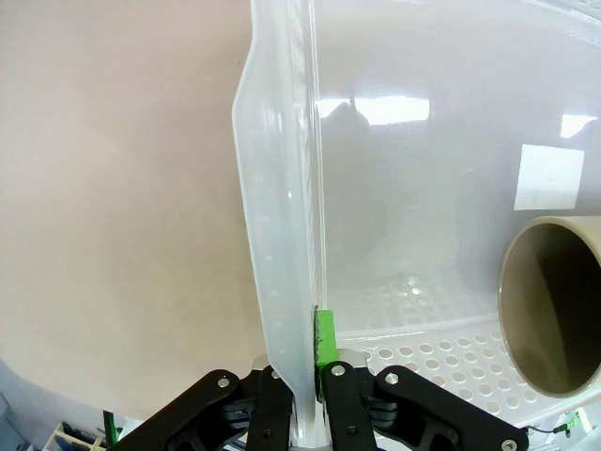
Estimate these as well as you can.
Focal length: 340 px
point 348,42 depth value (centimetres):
15
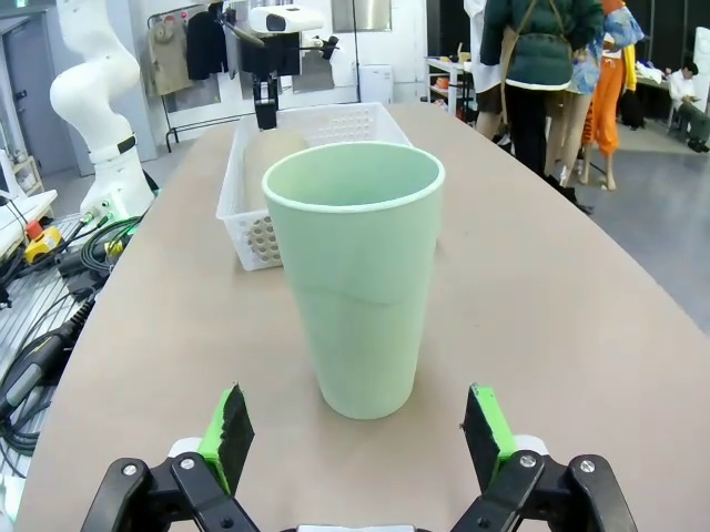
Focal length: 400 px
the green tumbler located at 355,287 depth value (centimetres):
18
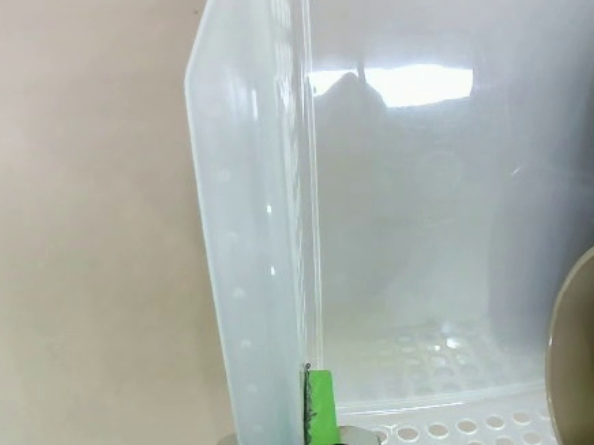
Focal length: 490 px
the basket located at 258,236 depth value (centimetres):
8
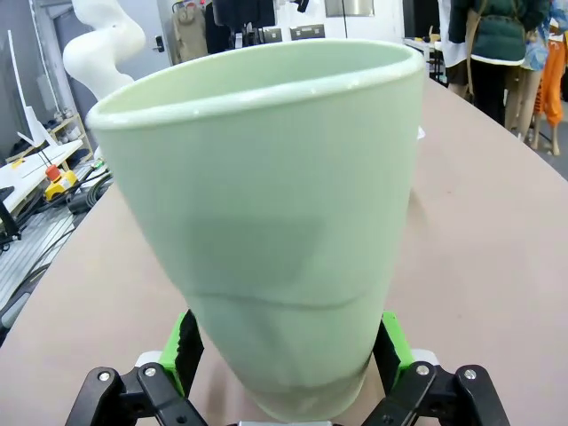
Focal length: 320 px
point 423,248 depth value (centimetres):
24
